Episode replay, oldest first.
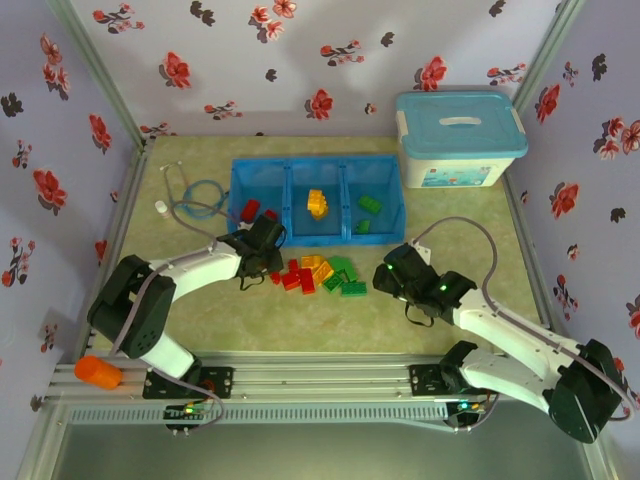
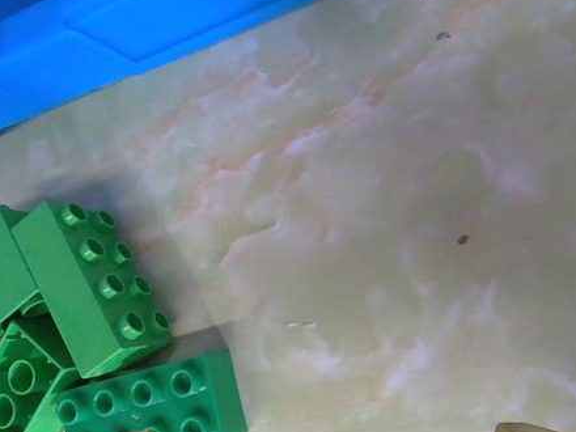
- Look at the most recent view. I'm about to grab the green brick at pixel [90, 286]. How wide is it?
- The green brick at pixel [90, 286] measures 3.5 cm across.
